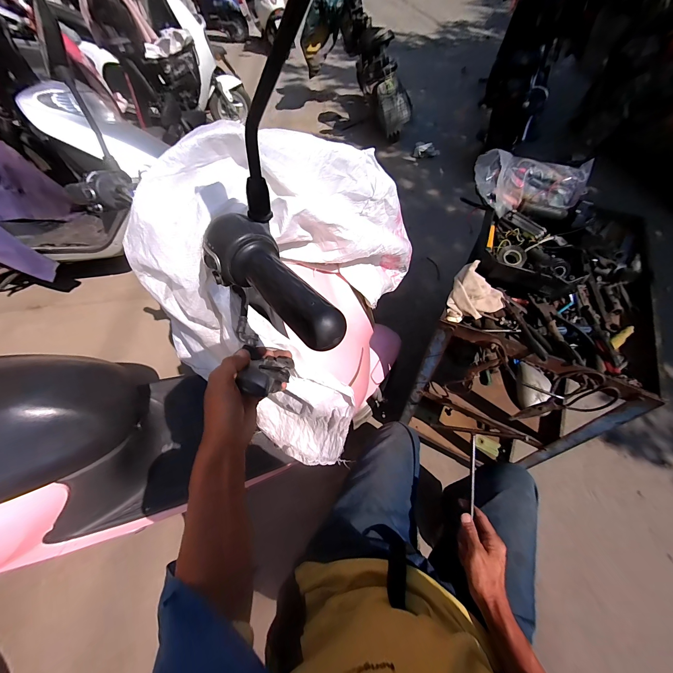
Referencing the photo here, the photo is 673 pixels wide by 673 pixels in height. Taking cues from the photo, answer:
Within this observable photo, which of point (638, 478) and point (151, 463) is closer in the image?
point (151, 463)

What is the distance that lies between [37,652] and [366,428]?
3.762 feet

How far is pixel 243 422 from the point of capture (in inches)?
14.78

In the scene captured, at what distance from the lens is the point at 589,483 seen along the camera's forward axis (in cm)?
104.5

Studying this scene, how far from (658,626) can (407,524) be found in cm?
89.2

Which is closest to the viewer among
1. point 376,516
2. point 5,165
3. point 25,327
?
point 376,516

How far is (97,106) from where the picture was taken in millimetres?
1177

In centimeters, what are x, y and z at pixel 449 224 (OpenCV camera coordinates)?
(62.6, -62.2, 160.4)

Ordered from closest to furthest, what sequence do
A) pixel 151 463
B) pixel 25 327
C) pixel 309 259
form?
pixel 309 259
pixel 151 463
pixel 25 327

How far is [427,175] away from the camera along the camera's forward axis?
2.015 meters

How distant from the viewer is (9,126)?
60.89 inches

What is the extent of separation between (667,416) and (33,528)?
79.28 inches

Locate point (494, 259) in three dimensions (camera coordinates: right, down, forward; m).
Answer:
(0.334, -0.163, 0.609)

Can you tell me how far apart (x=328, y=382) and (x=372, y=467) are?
1.034 ft

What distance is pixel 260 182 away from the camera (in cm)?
24.8

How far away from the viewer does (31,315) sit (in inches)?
56.84

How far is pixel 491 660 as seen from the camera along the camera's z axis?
413 mm

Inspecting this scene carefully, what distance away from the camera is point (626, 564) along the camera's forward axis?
913 millimetres

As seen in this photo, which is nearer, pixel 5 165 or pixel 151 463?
pixel 151 463

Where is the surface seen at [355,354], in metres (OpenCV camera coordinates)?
(0.038, 0.036, 0.586)

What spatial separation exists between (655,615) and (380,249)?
1313 mm

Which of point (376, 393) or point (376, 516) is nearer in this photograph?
point (376, 516)

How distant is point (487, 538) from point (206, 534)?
46.5cm
